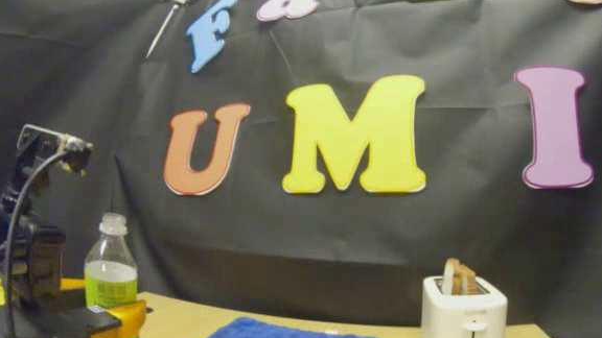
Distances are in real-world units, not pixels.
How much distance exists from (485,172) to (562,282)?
0.964 feet

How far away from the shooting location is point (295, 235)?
0.770m

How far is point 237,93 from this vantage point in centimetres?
95.7

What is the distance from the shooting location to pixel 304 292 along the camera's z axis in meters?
0.746

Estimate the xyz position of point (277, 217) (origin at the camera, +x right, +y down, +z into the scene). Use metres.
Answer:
(-0.056, 0.125, 0.802)

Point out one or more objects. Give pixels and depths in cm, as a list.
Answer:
- white toaster (464, 328): 38.4 cm

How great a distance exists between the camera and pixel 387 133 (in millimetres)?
706

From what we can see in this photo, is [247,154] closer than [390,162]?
No

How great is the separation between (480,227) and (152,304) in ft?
2.919

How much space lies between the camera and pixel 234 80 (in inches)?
38.39

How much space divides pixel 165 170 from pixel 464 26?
3.014 ft

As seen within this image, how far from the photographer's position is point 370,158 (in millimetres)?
717

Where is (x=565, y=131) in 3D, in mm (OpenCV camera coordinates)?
(451, -102, 476)

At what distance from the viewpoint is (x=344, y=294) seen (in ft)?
2.307

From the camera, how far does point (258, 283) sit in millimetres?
803

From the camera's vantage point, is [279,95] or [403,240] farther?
[279,95]

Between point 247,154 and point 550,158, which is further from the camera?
point 247,154

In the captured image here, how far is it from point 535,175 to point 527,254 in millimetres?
176
